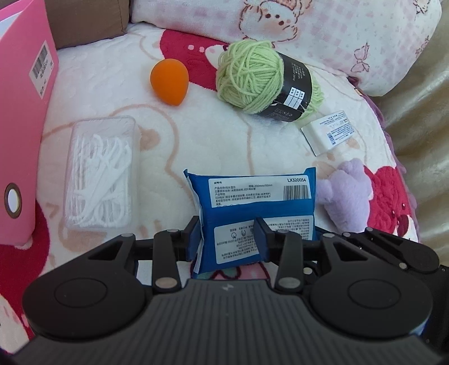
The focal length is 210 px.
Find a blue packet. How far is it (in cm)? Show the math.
Location: (258, 208)
Endpoints: (249, 176), (251, 263)
Apparent size = √((251 − 249)² + (263 − 176)²) = 87 px
Real size ≈ 6.7 cm
Depth = focal length × real size ÷ apparent size = 210 × 6.7 ÷ 87 = 16.2 cm
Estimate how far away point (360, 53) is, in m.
0.291
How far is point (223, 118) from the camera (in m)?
0.213
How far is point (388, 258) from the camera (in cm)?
11.6
